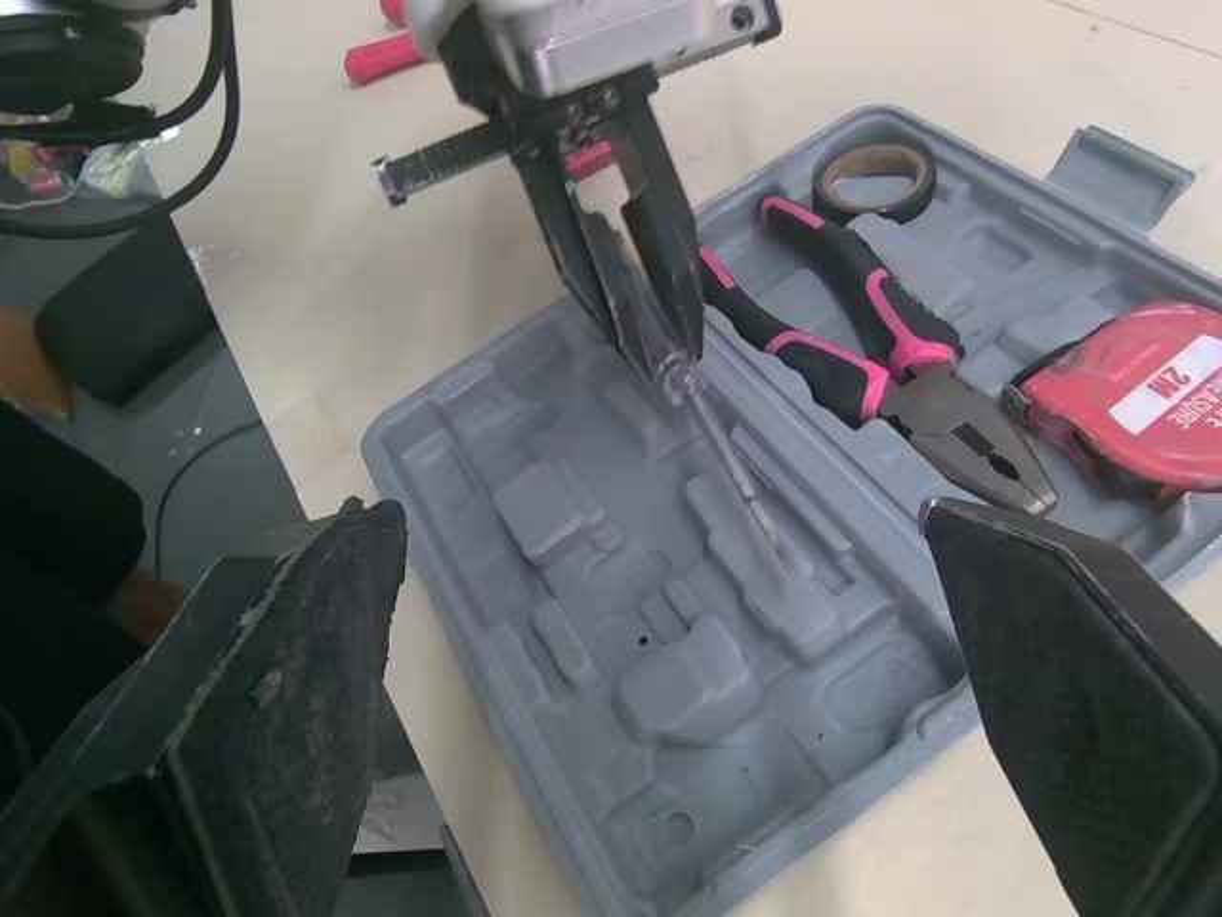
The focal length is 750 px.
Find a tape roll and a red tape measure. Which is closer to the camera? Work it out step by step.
Tape roll: pixel (875, 161), depth ≈ 29.9 cm
Red tape measure: pixel (1127, 400), depth ≈ 21.0 cm
Comparison: 21.0 < 29.9
Closer: red tape measure
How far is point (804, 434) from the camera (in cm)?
23.5
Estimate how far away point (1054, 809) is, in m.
0.072
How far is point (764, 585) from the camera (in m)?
0.216
